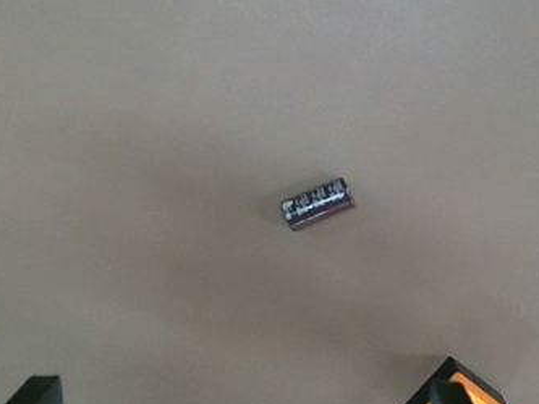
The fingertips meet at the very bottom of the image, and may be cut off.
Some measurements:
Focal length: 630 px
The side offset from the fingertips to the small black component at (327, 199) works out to 4.5 centimetres to the right.
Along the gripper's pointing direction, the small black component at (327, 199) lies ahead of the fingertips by 40.0 centimetres.
